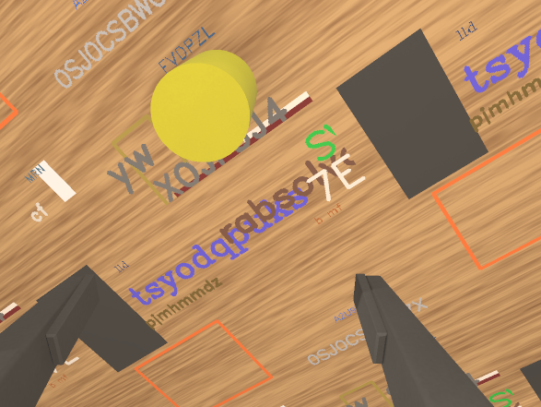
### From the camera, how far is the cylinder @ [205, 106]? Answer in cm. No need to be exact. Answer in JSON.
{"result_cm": 16}

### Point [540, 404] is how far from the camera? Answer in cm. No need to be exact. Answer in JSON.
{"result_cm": 29}

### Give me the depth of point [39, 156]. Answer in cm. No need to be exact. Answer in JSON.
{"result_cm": 22}

